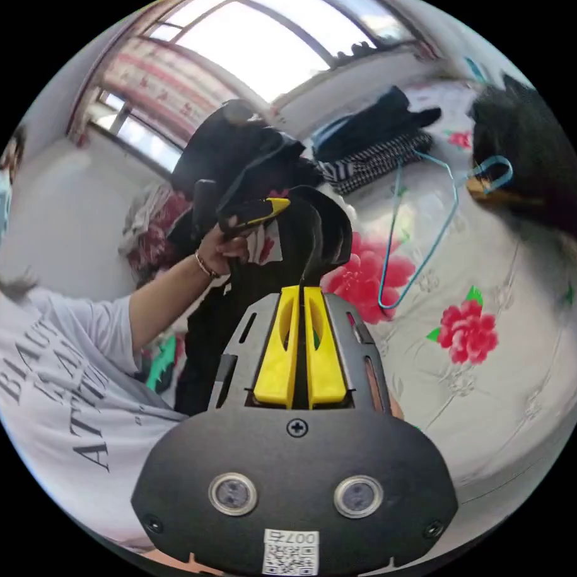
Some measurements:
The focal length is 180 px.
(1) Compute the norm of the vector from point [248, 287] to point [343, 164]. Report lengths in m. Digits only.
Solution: 0.373
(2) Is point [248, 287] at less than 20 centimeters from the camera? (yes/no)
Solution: No.
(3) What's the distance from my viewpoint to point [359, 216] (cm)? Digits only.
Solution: 32.8
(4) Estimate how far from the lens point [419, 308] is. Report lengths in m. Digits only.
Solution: 0.185
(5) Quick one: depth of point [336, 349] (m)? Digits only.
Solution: 0.074
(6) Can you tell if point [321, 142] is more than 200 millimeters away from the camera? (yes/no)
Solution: Yes.
